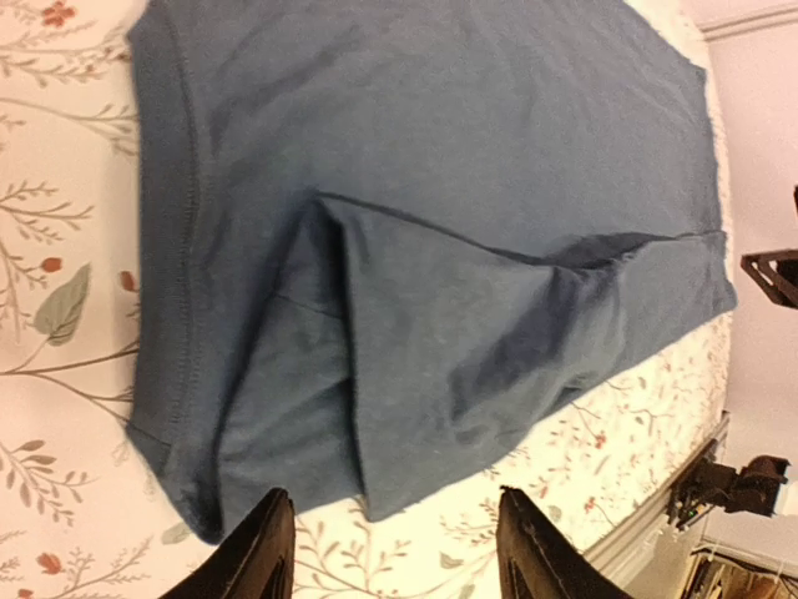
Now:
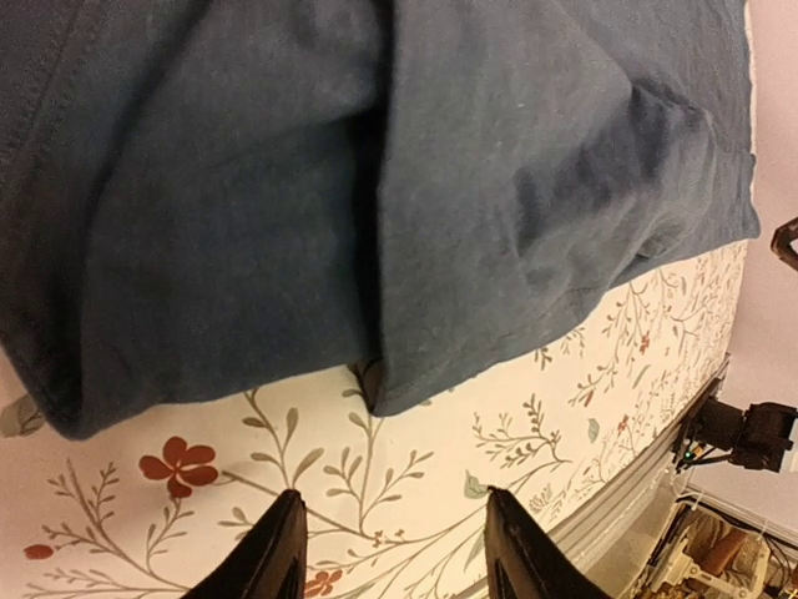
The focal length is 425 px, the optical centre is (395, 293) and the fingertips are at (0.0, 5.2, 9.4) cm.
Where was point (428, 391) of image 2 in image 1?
[401, 506]
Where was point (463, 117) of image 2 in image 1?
[402, 365]
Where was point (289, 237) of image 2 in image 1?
[313, 444]
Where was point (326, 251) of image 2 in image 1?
[332, 447]
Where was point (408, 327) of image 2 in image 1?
[378, 479]
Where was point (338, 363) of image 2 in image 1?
[345, 498]
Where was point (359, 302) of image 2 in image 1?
[352, 468]
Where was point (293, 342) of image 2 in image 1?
[318, 491]
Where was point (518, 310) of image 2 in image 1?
[453, 459]
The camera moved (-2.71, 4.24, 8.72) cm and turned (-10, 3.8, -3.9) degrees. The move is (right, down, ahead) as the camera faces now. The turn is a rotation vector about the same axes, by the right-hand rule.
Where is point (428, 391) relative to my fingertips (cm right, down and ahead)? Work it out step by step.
In image 1: (401, 506)
Lens distortion: significant, but it mostly cancels in the depth
Corrected for the turn = (401, 506) rotated by (10, -3.8, 3.9) degrees = (362, 419)
Disparity in x = 362 − 428 = -66 px
Pixels from centre = 362 − 395 = -33 px
Depth = (focal length × move right − pixels from centre × move ahead) / disparity = (425 × (-2.71) − (-33) × 8.72) / (-66) = (-1151.75 − (-287.76)) / (-66) = -863.99 / (-66) = 13.1 cm
Right of the camera = (x − centre x) × depth / focal length = (428 − 395) × 13.1 / 425 = 1.0 cm
Down from the camera = (y − centre y) × depth / focal length = (391 − 293) × 13.1 / 425 = 3.0 cm
Offset = (right, down, depth) − fingertips = (1.0, 3.0, 13.1) − (0.0, 5.2, 9.4) = (1.0, -2.2, 3.7) cm
Between the fingers? no
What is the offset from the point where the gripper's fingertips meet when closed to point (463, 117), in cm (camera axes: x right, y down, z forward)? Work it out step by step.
In image 1: (402, 365)
Lens distortion: small
Corrected for the turn = (402, 365) rotated by (10, -3.8, 3.9) degrees = (371, 290)
Disparity in y = 290 − 117 = 173 px
Pixels from centre = 290 − 293 = -3 px
Depth = (focal length × move down − pixels from centre × move ahead) / disparity = (425 × 4.24 − (-3) × 8.72) / 173 = (1802 − (-26.16)) / 173 = 1828.16 / 173 = 10.6 cm
Right of the camera ≈ 1.8 cm
Down from the camera ≈ -4.7 cm
Offset = (right, down, depth) − fingertips = (1.8, -4.7, 10.6) − (0.0, 5.2, 9.4) = (1.8, -9.9, 1.2) cm
Between the fingers? no
